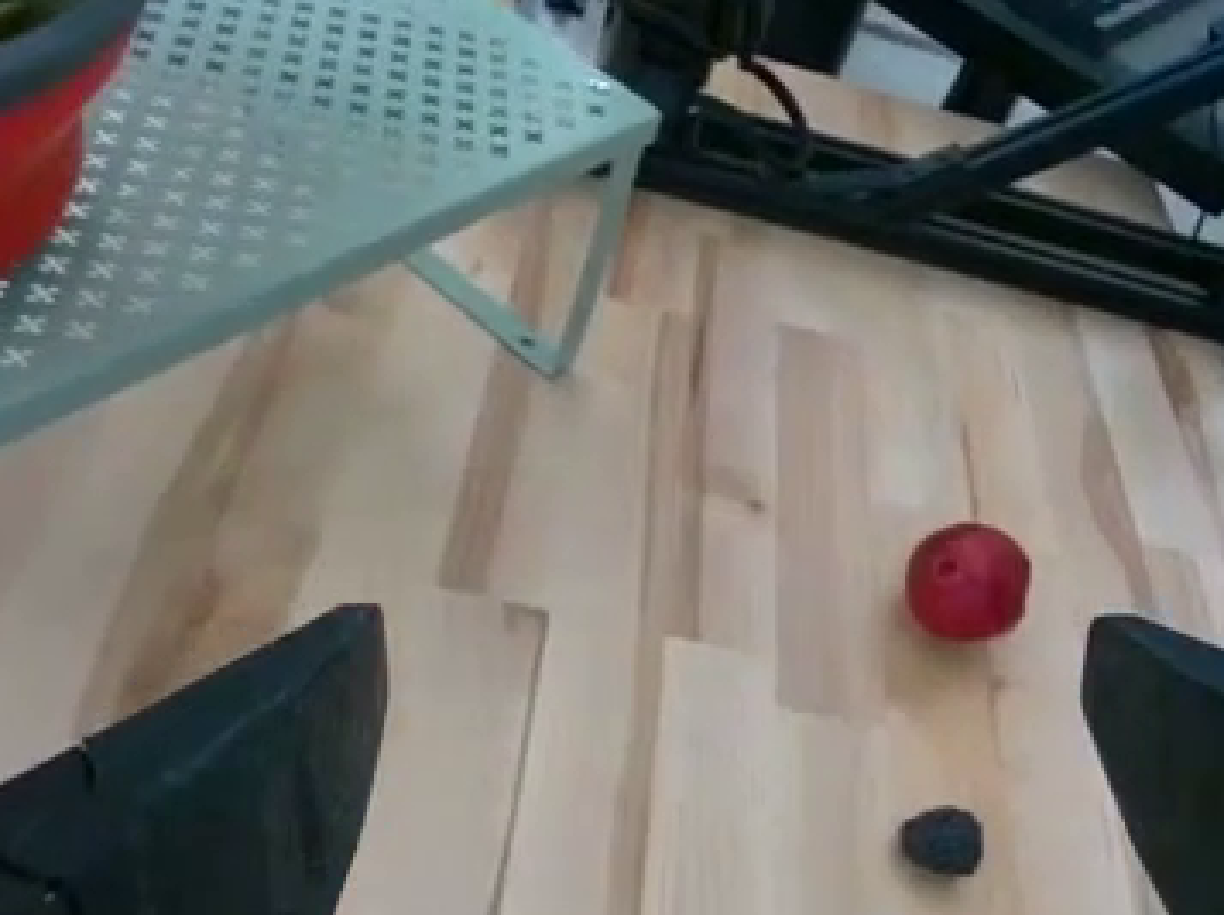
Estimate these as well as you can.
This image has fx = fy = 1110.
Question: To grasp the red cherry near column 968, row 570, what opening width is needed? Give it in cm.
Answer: 4.5 cm

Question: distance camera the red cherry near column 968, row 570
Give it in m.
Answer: 0.419 m

